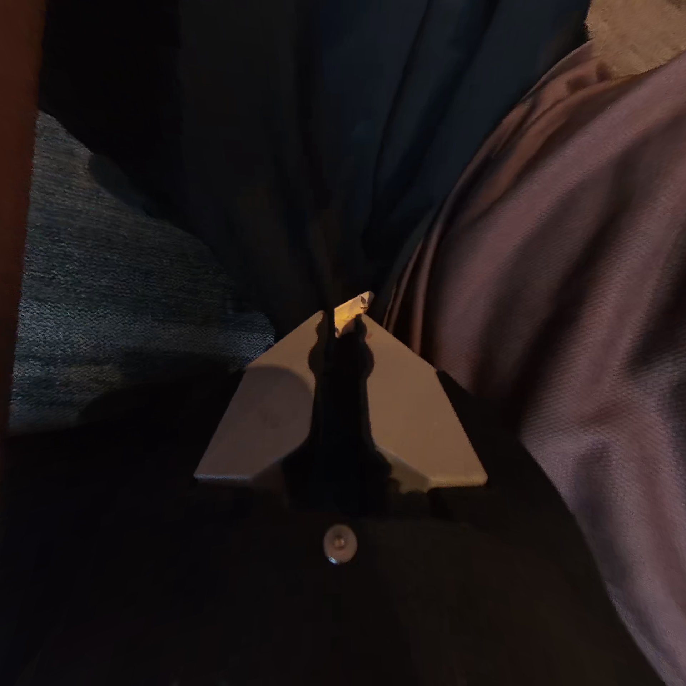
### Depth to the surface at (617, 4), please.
Approximately 945 millimetres.

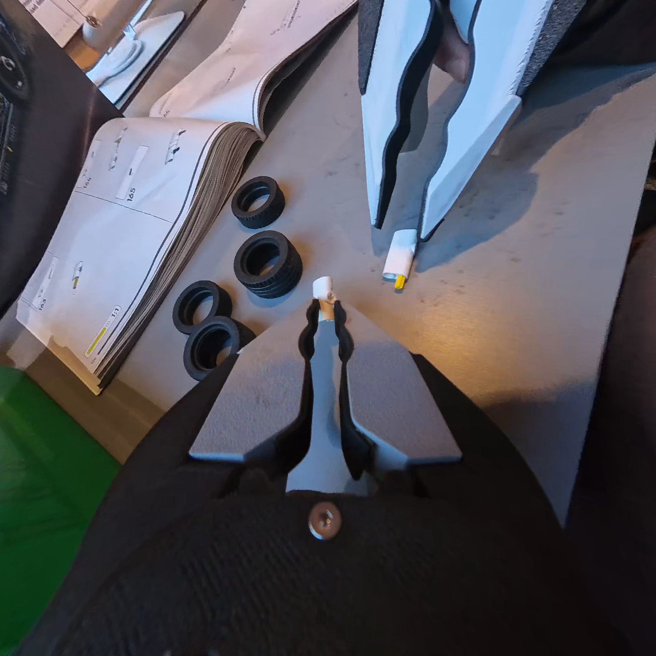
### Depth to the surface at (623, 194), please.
Approximately 144 millimetres.

